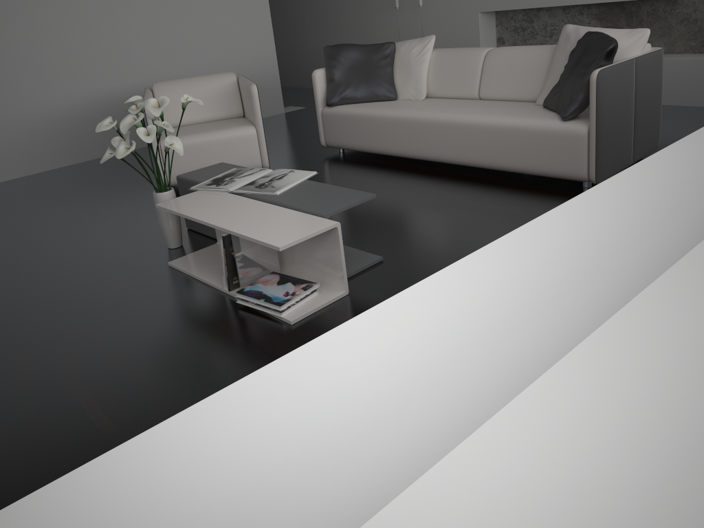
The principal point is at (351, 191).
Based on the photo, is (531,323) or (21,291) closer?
(531,323)

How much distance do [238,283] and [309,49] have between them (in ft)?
21.0

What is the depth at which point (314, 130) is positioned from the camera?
5.71 metres

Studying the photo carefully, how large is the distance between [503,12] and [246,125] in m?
3.46

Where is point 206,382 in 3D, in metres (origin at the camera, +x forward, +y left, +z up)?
(1.96, 0.47, -0.62)

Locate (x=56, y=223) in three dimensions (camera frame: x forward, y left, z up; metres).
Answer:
(3.82, 1.87, -0.20)

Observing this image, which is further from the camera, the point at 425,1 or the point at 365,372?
the point at 425,1

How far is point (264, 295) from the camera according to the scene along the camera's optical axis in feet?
7.88

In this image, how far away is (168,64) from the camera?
5.92m

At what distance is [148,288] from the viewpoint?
107 inches

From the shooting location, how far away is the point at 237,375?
1981 mm

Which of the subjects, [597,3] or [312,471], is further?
[597,3]

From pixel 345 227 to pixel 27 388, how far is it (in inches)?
64.0

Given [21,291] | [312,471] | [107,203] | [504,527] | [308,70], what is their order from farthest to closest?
[308,70] > [107,203] > [21,291] > [312,471] > [504,527]

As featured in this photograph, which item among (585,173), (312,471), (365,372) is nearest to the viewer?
(312,471)

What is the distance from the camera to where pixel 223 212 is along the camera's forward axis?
8.59 feet

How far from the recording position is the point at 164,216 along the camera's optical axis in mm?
3080

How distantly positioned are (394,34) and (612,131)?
436 centimetres

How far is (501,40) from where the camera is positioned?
21.2 ft

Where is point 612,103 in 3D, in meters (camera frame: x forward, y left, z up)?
(3.18, -1.37, 0.46)

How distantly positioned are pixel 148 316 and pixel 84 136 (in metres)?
3.59

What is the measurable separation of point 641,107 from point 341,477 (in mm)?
3580

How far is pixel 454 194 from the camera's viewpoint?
11.4 feet
